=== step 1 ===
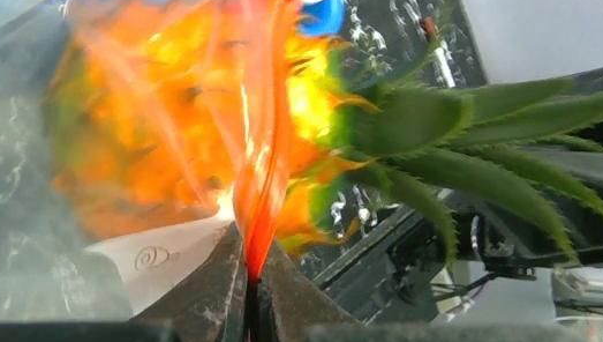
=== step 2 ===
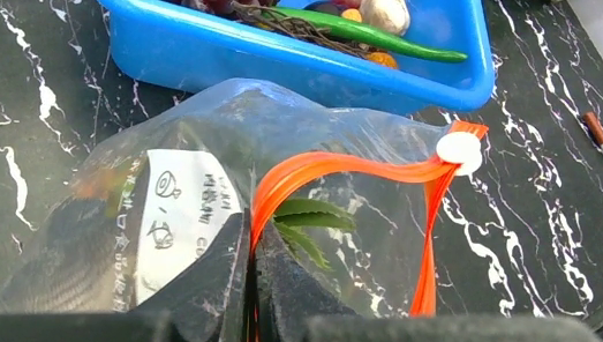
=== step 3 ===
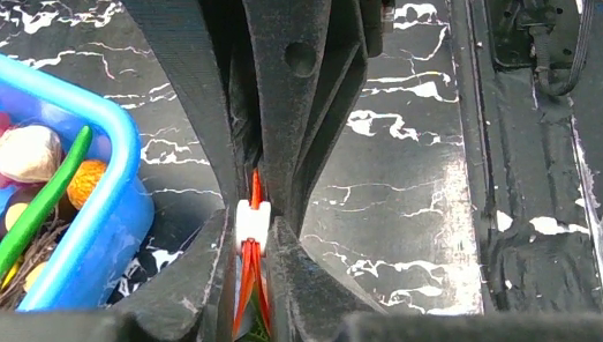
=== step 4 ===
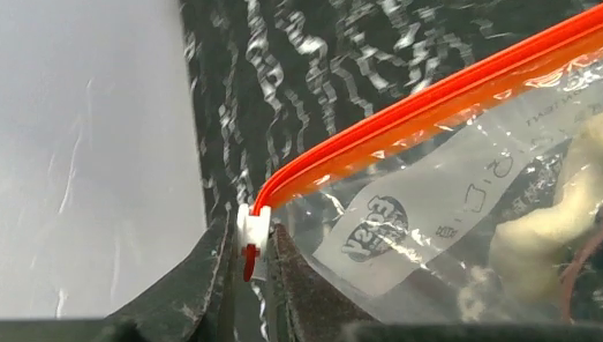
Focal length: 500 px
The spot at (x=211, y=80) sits 57 centimeters from the camera.
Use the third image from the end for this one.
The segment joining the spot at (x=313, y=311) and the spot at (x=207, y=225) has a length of 8 centimeters.
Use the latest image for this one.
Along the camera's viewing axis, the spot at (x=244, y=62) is 54 centimeters out.
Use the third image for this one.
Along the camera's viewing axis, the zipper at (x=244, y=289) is 13 centimeters out.
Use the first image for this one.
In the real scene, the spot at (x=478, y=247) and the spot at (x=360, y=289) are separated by 15 centimeters, point to point.
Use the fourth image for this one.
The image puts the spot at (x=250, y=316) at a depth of 47 centimeters.
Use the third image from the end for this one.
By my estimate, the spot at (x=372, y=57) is 45 centimeters from the camera.
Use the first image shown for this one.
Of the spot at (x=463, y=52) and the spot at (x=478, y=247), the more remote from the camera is the spot at (x=463, y=52).
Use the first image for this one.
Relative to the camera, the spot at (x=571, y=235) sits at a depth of 21 centimeters.
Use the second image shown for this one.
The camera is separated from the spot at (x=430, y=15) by 46 centimeters.
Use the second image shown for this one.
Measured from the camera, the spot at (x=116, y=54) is 37 centimeters away.
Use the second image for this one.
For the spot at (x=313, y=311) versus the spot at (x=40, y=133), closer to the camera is the spot at (x=313, y=311).
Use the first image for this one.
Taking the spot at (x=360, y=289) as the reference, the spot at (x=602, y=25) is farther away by 14 centimeters.
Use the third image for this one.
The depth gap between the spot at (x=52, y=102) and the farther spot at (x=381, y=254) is 6 centimeters.
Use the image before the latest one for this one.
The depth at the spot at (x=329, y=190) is 40 centimeters.
